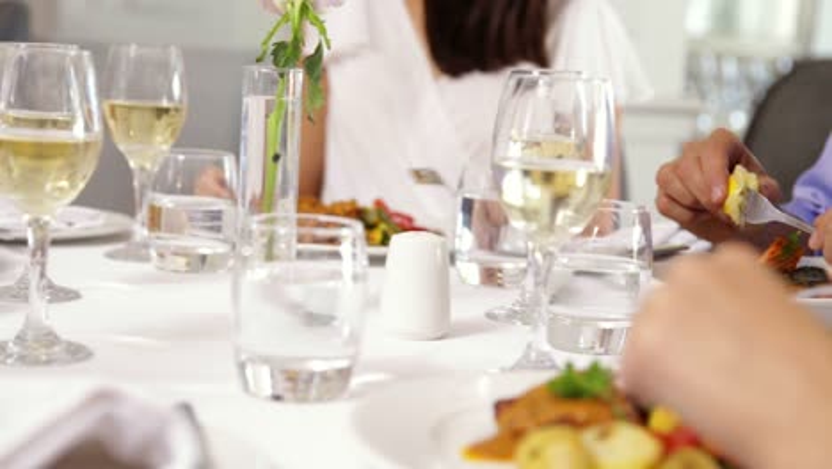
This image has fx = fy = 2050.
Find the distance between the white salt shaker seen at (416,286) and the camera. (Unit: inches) I'd say 59.0 in.
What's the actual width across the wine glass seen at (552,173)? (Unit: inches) roughly 3.1 in
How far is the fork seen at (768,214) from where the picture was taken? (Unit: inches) The depth is 68.1 in.
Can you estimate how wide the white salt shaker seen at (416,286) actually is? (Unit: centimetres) My estimate is 4.7 cm.
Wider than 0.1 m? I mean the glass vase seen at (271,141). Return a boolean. False
